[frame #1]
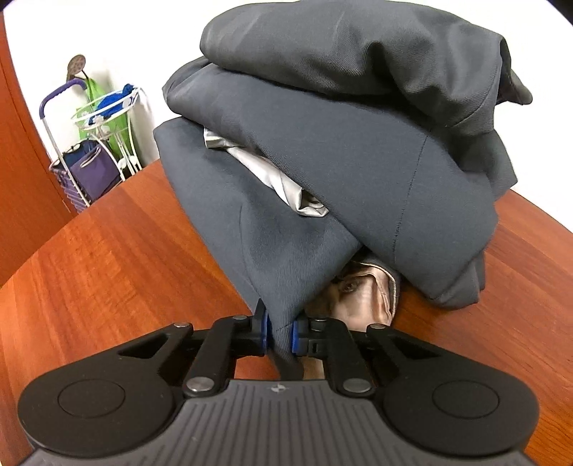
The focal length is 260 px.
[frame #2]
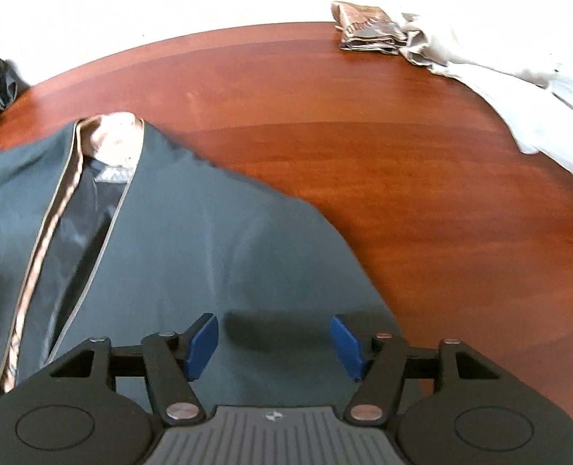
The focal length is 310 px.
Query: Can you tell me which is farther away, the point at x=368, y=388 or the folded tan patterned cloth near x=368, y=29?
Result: The folded tan patterned cloth near x=368, y=29
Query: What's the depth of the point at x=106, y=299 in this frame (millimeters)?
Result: Roughly 221 millimetres
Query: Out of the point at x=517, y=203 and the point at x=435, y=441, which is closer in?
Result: The point at x=435, y=441
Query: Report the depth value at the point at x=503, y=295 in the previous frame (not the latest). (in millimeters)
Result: Roughly 173 millimetres
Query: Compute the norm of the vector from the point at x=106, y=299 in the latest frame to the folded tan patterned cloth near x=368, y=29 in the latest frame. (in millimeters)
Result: Roughly 539 millimetres
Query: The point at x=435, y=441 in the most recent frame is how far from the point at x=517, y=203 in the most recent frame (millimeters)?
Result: Roughly 331 millimetres
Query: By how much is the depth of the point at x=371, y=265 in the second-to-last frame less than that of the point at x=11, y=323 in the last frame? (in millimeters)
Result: 52 millimetres
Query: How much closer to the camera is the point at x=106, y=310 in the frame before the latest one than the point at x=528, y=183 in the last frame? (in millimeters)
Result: 87 millimetres
